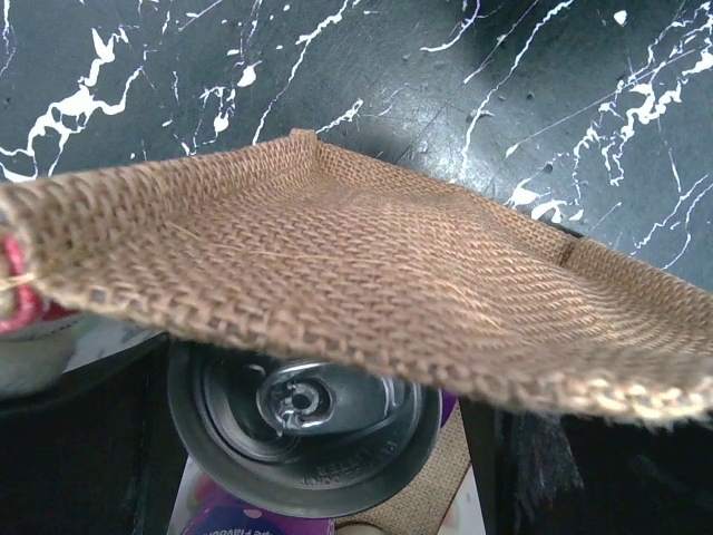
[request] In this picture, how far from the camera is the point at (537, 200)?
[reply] 7.2 inches
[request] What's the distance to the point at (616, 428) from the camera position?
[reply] 2.3 inches
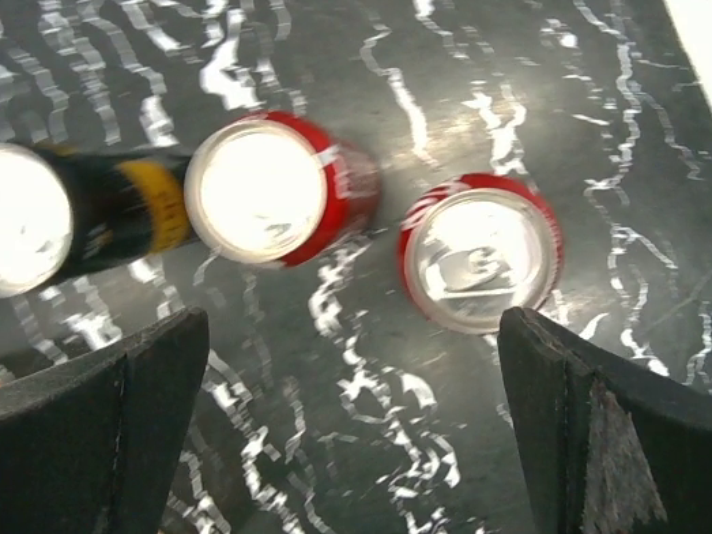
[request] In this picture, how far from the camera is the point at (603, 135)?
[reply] 11.2 inches
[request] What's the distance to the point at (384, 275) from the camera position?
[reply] 12.6 inches
